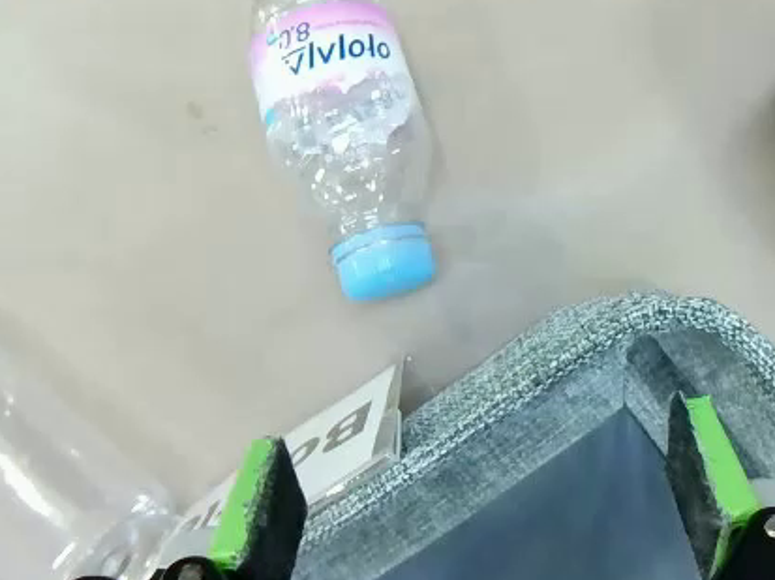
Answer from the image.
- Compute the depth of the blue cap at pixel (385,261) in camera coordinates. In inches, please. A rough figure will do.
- Close to 9 in.
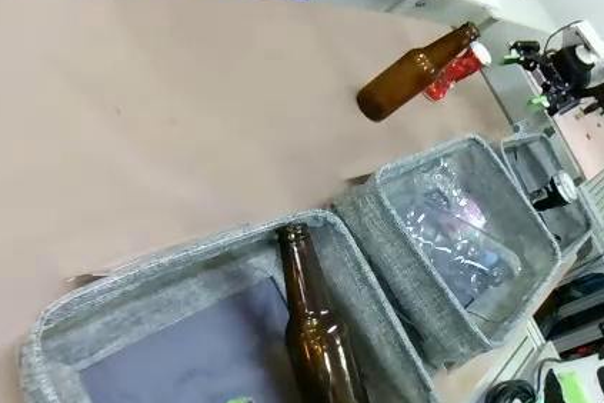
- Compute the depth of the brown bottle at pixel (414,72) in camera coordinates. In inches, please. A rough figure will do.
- Close to 25 in.
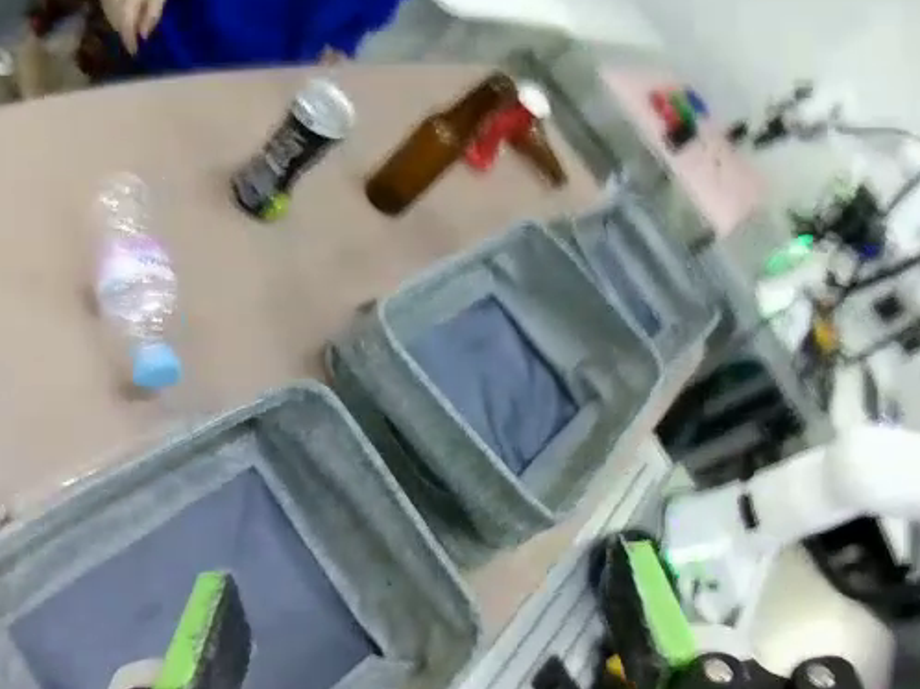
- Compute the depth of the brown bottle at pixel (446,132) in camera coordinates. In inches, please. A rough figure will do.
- Close to 23 in.
